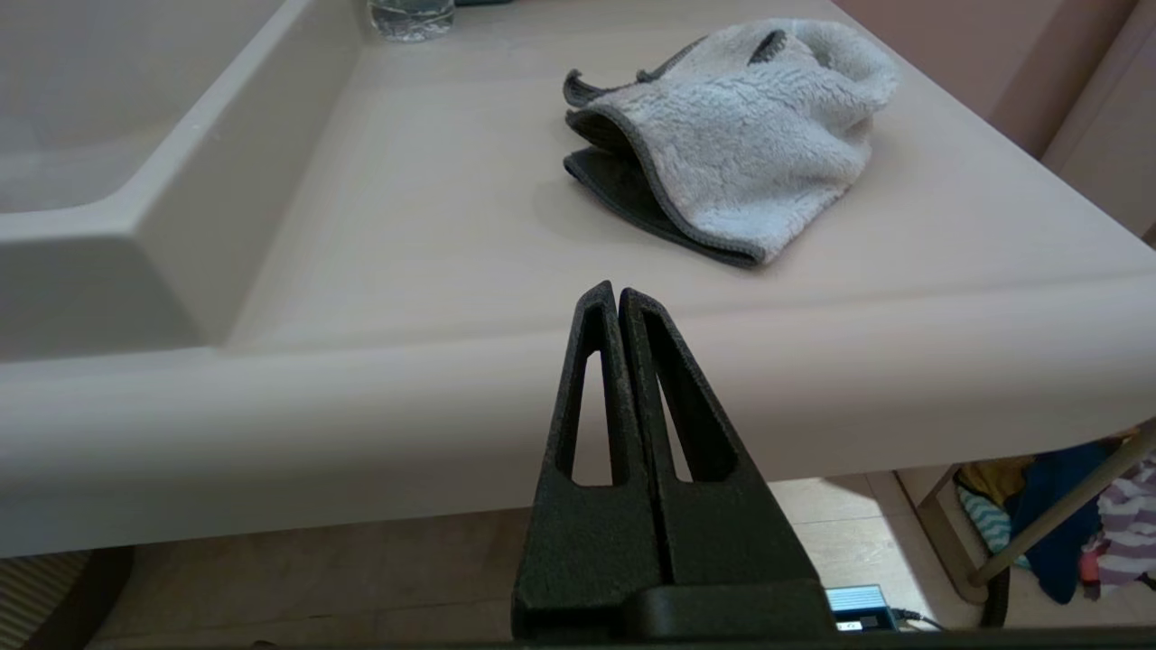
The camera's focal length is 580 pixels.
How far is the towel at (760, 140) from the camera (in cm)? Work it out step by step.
Physical size ~ 13.5 cm
Endpoints: (590, 188), (883, 107)
Apparent size = sqrt((883 - 590)**2 + (188 - 107)**2) = 304 px
Depth = focal length * physical size / apparent size = 580 * 13.5 / 304 = 25.8 cm
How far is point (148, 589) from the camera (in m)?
0.926
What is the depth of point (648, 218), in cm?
26.0
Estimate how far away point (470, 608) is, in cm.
89.3
